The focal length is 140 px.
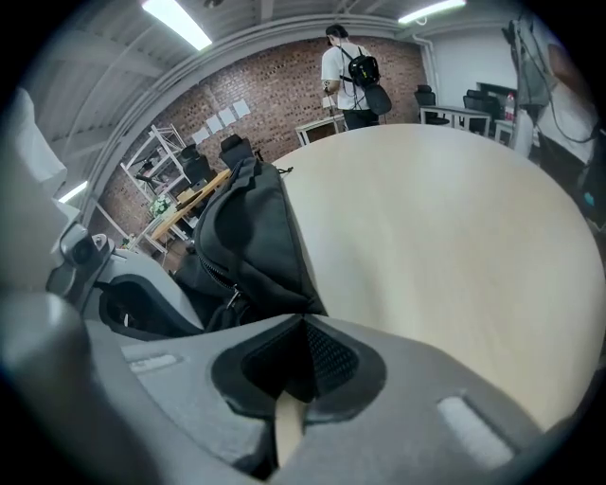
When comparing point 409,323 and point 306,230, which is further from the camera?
point 306,230

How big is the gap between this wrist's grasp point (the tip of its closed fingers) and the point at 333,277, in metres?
0.06

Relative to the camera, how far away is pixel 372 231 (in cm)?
16.7

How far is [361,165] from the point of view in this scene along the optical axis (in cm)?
29.4

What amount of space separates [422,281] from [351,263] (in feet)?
0.24

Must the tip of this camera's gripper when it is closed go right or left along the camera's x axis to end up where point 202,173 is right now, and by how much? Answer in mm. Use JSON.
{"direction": "left", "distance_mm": 1015}

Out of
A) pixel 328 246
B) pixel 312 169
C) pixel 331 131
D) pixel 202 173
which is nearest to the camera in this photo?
pixel 328 246

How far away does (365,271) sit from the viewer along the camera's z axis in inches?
5.45

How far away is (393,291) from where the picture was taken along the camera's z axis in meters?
0.12

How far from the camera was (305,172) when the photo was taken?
14.38 inches

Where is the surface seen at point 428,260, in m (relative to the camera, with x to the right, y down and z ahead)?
(0.123, 0.016, 0.118)

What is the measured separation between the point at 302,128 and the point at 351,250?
252.5cm

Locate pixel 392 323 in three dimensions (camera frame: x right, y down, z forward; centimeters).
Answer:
(7.2, 6.6, 9.9)

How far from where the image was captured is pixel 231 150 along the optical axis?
5.901ft

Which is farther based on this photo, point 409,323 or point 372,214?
point 372,214

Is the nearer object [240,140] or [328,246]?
[328,246]

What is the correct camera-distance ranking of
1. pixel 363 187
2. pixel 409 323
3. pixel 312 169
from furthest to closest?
pixel 312 169 → pixel 363 187 → pixel 409 323

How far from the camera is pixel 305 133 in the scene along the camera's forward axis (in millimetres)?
1919

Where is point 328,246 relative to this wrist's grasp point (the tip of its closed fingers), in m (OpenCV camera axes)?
(0.035, -0.049, 0.070)

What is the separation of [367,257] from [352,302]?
5.2cm

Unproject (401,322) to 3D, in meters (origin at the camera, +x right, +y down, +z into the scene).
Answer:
(0.079, 0.065, 0.097)

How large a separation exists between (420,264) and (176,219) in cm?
135.9

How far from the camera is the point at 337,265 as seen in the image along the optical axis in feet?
0.51

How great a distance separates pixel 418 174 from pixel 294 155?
0.48m

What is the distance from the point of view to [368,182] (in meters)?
0.24

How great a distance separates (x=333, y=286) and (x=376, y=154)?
0.35 metres
